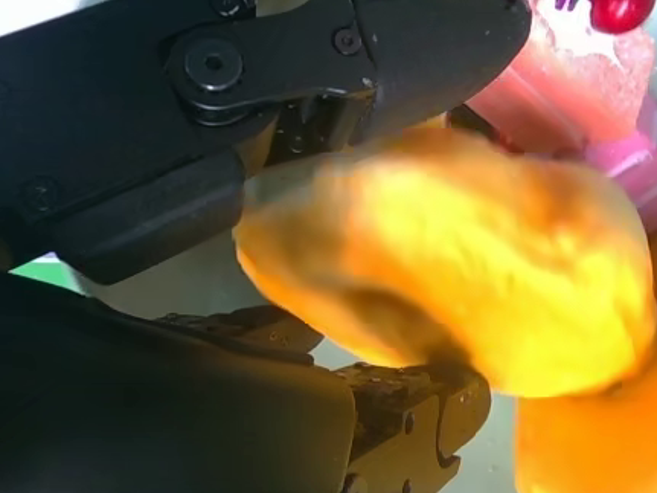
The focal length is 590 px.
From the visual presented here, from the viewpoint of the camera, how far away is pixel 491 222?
0.118 meters

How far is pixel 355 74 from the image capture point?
84 mm

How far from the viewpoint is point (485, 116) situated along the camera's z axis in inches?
6.02

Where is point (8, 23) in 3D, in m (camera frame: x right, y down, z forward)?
(-0.115, -0.080, 0.218)

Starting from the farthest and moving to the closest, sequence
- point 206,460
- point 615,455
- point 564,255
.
point 615,455
point 564,255
point 206,460

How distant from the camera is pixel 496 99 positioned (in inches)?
5.76

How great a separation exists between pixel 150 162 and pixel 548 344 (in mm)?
99

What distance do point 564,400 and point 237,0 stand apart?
0.437 feet

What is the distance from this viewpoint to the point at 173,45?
0.254 ft

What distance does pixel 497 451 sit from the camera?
0.200 meters

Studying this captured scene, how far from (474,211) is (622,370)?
0.064m

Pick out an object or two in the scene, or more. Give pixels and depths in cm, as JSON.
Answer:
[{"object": "roll", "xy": [459, 266], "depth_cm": 12.2}, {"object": "pink cake", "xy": [552, 20], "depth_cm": 12.7}]

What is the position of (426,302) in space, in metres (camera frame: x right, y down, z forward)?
(0.020, 0.012, 0.123)

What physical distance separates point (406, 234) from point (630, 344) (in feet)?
0.214

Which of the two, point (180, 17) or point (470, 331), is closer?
point (180, 17)

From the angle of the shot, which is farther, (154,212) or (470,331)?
(470,331)

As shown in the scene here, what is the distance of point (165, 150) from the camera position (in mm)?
75

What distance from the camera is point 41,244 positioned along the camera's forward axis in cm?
7.2
